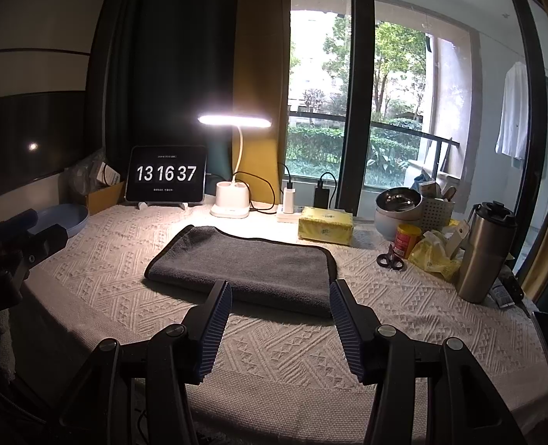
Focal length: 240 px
Measure the straight-line distance from point (x=239, y=47) to point (x=385, y=69). Measure in m. 2.34m
What is the distance between the camera and point (x=228, y=181) in m? 0.70m
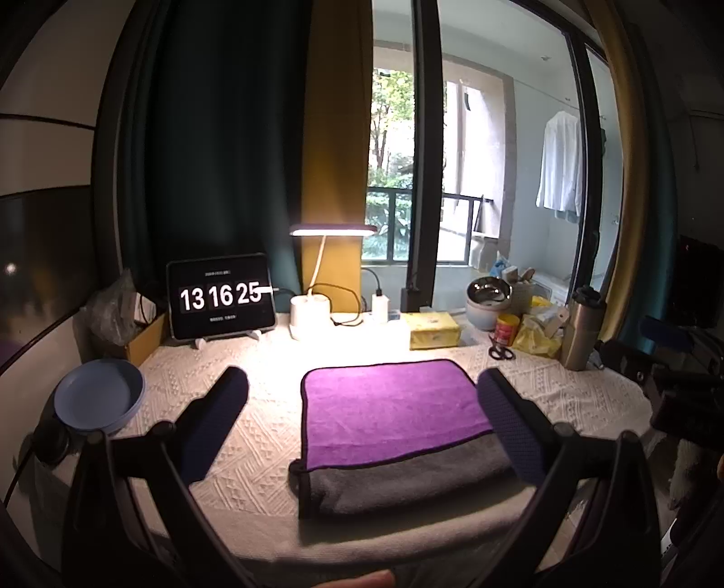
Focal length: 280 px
Measure the straight-line distance from point (x=534, y=198) to point (x=382, y=71). Measure in m. 1.87m
What is the distance between the camera and point (x=382, y=71) in m? 1.96m
